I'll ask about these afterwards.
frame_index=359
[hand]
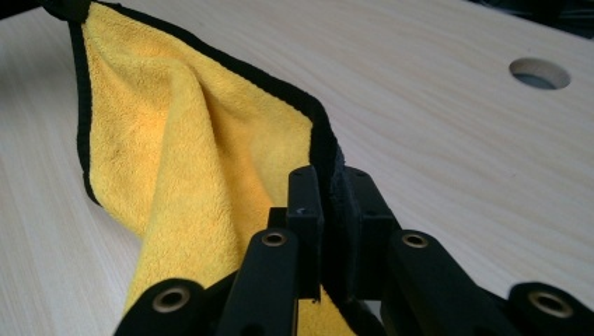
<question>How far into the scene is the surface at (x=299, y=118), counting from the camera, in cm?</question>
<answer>19.4</answer>
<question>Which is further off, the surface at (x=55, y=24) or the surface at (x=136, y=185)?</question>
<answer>surface at (x=55, y=24)</answer>
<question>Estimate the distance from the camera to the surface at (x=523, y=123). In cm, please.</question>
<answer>24.5</answer>
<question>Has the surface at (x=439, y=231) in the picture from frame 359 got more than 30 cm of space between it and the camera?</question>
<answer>no</answer>
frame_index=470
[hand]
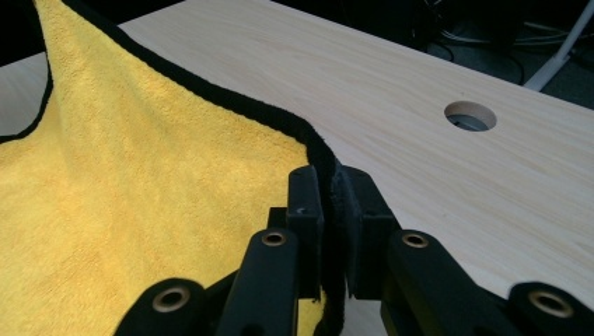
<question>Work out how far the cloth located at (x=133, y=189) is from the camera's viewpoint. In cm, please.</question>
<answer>23.1</answer>
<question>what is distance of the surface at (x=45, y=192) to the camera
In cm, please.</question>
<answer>27.6</answer>
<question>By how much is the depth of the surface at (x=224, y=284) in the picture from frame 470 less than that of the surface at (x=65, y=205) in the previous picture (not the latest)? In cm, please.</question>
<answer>16.1</answer>
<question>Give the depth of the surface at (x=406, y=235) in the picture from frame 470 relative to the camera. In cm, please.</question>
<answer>7.2</answer>
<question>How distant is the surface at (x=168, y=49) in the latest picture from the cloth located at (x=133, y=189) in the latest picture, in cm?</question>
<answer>29.9</answer>
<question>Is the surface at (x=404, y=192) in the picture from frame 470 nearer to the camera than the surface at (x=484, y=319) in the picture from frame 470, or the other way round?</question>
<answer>surface at (x=484, y=319) in the picture from frame 470</answer>
